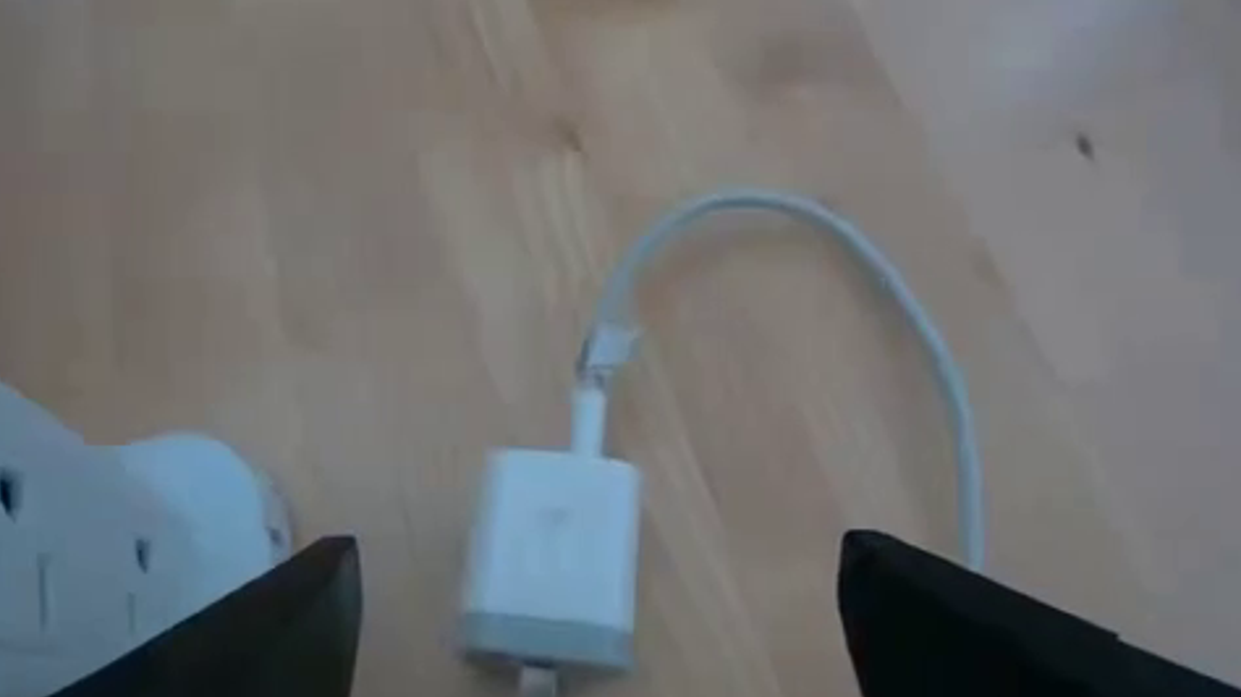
Measured side to side, is the white charger block located at x=551, y=556 larger than 60 mm? True or false?
False

Find the distance between the white charger block located at x=551, y=556 and the camera.
Depth: 158 mm.

